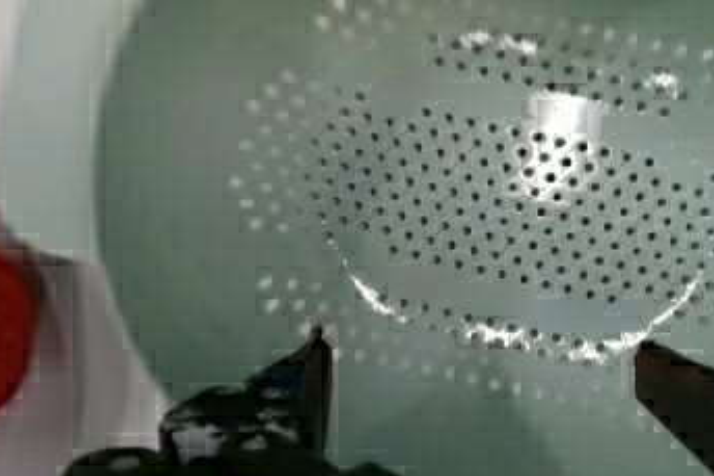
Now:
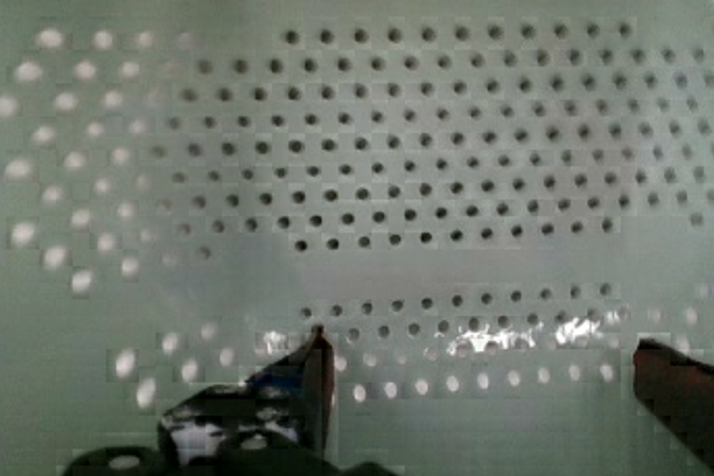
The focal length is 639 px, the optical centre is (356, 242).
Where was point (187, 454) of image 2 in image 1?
on the gripper
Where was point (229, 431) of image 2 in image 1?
on the gripper
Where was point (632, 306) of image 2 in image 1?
out of view
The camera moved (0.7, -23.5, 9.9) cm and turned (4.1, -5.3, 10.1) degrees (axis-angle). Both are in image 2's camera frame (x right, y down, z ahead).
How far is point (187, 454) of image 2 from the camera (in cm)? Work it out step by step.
Same point in image 1: it moves with the camera, so can't triangulate
Depth ≈ 10.6 cm
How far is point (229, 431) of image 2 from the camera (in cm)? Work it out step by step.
Same point in image 1: it moves with the camera, so can't triangulate
Depth ≈ 10.7 cm
